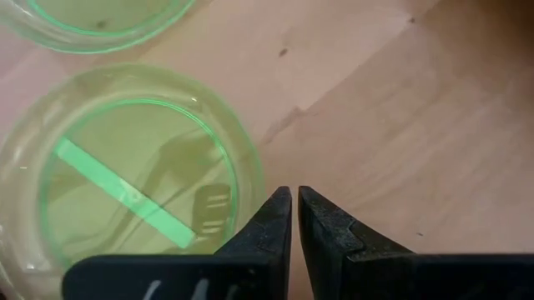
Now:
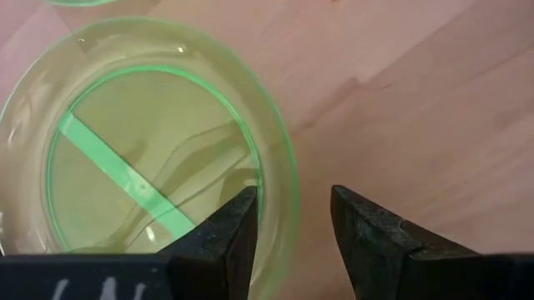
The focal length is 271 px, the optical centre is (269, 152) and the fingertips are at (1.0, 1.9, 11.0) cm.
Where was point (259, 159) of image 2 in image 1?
[232, 167]
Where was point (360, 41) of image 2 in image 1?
[299, 83]
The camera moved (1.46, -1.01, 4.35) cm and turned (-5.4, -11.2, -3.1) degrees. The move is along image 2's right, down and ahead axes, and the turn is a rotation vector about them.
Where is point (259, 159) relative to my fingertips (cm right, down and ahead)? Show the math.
In image 1: (232, 167)
Lens distortion: small
Without the rotation = (232, 167) rotated by (5.4, 11.2, 3.1) degrees = (285, 141)
Shift in x = 285 - 259 = 26 px
Pixels from centre = 285 - 269 = 16 px
Depth = (focal length * move right - pixels from centre * move ahead) / shift = (271 * 1.46 - 16 * 4.35) / 26 = (395.66 - 69.6) / 26 = 326.06 / 26 = 12.5 cm
Right of the camera = (x - centre x) * depth / focal length = (259 - 269) * 12.5 / 271 = -0.5 cm
Down from the camera = (y - centre y) * depth / focal length = (159 - 152) * 12.5 / 271 = 0.3 cm
Offset = (right, down, depth) - fingertips = (-0.5, 0.3, 12.5) - (1.0, 1.9, 11.0) = (-1.5, -1.6, 1.5) cm
Between the fingers? no
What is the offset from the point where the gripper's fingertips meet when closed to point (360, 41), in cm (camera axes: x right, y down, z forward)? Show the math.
In image 1: (299, 83)
Lens distortion: small
Without the rotation = (299, 83) rotated by (5.4, 11.2, 3.1) degrees = (361, 55)
Shift in y = 55 - 41 = 14 px
Pixels from centre = 55 - 152 = -97 px
Depth = (focal length * move down - pixels from centre * move ahead) / shift = (271 * (-1.01) - (-97) * 4.35) / 14 = (-273.71 - (-421.95)) / 14 = 148.24 / 14 = 10.6 cm
Right of the camera = (x - centre x) * depth / focal length = (360 - 269) * 10.6 / 271 = 3.6 cm
Down from the camera = (y - centre y) * depth / focal length = (41 - 152) * 10.6 / 271 = -4.3 cm
Offset = (right, down, depth) - fingertips = (3.6, -4.3, 10.6) - (1.0, 1.9, 11.0) = (2.6, -6.2, -0.4) cm
Between the fingers? no
